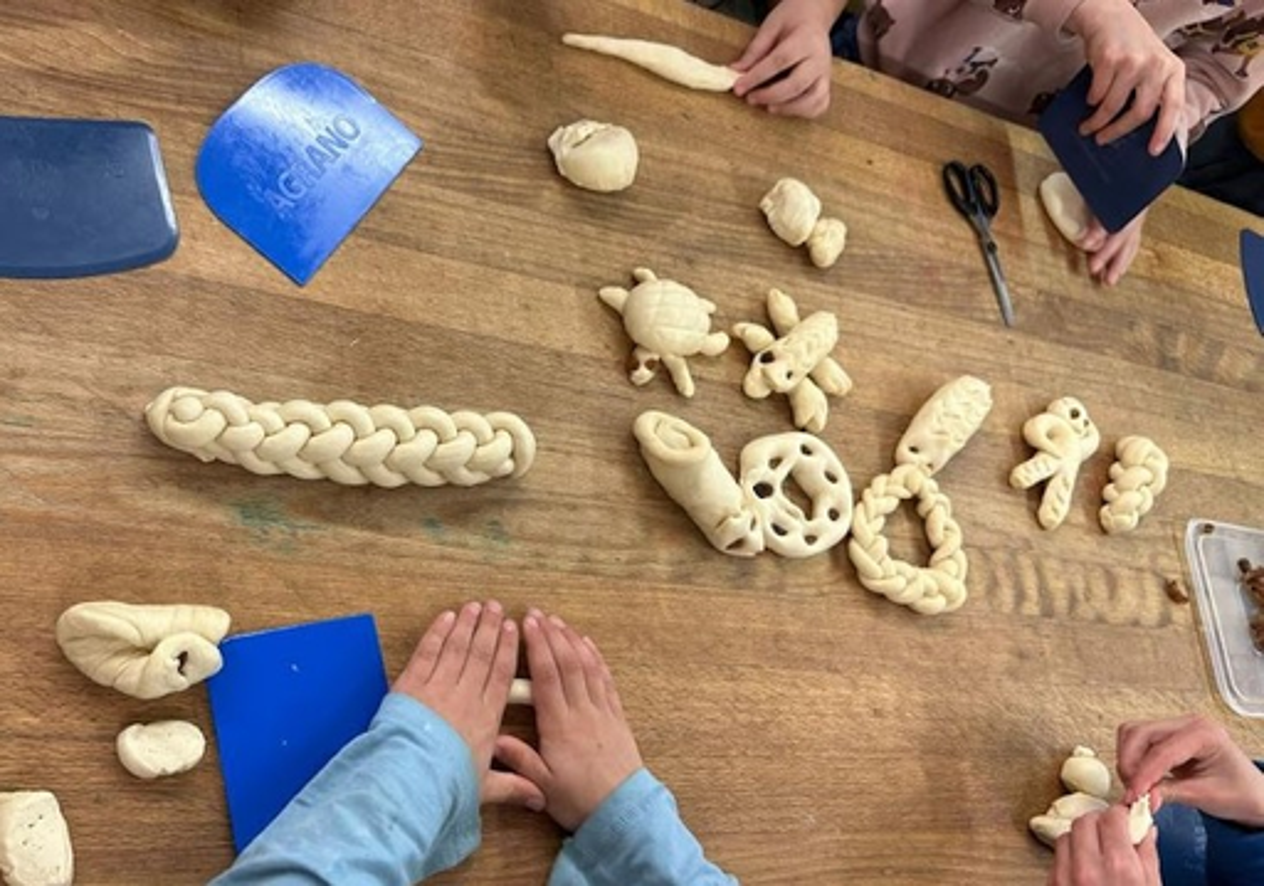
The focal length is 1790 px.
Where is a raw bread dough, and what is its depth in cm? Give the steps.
Position in the image: (344, 438)
Opposite edges: (146, 418), (532, 457)
Apparent size = sqrt((532 - 146)**2 + (457 - 418)**2) = 388 px
Actual size ~ 24.8 cm
Distance from the camera = focal length * actual size / apparent size = 1790 * 24.8 / 388 = 114.4 cm
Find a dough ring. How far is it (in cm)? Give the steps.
Position in the image: (902, 573)
Opposite edges: (885, 475), (934, 613)
Apparent size = sqrt((934 - 885)**2 + (613 - 475)**2) = 146 px
Actual size ~ 11.1 cm
Distance from the camera = focal length * actual size / apparent size = 1790 * 11.1 / 146 = 136.1 cm
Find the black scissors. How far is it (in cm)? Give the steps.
Position in the image: (981, 218)
Opposite edges: (959, 161), (1013, 324)
Apparent size = sqrt((1013 - 959)**2 + (324 - 161)**2) = 172 px
Actual size ~ 14.7 cm
Distance from the camera = focal length * actual size / apparent size = 1790 * 14.7 / 172 = 153.0 cm
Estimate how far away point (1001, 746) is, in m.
1.356
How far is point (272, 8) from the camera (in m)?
1.265
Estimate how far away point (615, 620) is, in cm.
123.2
